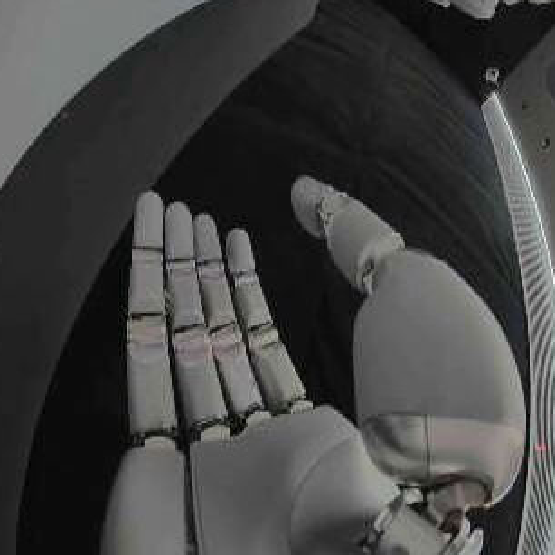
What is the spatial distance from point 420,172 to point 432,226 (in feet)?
0.801

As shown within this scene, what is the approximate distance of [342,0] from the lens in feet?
4.506

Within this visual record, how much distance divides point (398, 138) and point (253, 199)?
2.641 ft

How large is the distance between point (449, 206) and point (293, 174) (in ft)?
2.723

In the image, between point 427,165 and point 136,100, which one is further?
point 427,165

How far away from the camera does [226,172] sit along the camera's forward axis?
2.322 feet

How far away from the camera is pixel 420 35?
169.2 cm

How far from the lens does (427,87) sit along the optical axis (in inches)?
52.70

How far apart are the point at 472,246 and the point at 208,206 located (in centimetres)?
122.1

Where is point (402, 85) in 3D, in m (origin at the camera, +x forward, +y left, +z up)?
(1.201, -0.752, 0.970)

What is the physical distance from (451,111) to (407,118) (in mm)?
718

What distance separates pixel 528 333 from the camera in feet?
2.968

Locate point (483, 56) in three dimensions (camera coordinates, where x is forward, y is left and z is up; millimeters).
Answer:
(1539, -2112, 1907)

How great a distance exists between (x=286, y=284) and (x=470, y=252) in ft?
3.210

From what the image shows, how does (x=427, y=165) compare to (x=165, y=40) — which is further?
(x=427, y=165)

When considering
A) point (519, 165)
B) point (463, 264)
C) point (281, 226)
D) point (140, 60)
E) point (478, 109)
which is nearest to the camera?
point (140, 60)

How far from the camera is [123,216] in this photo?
0.275 meters

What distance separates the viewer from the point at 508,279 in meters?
1.023

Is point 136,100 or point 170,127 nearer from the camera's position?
point 136,100

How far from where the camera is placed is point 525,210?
1150mm

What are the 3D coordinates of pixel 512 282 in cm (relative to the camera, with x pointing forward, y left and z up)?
(102.6, -140.8, -4.0)

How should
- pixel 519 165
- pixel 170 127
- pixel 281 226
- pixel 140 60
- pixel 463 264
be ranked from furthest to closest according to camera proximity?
pixel 519 165
pixel 463 264
pixel 281 226
pixel 170 127
pixel 140 60

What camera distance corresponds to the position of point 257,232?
0.683m
